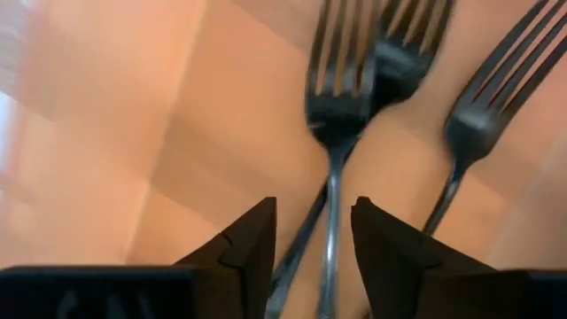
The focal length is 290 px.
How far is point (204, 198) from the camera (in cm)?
14.1
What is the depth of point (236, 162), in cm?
13.7
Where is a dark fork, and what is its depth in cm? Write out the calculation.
Location: (487, 105)
Edge pixels: (462, 93), (506, 125)
Apparent span = √((506 − 462)² + (125 − 93)²) = 54 px
Actual span ≈ 2.4 cm
Distance = focal length × actual span / apparent span = 290 × 2.4 / 54 = 12.9 cm
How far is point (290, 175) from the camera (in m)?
0.14
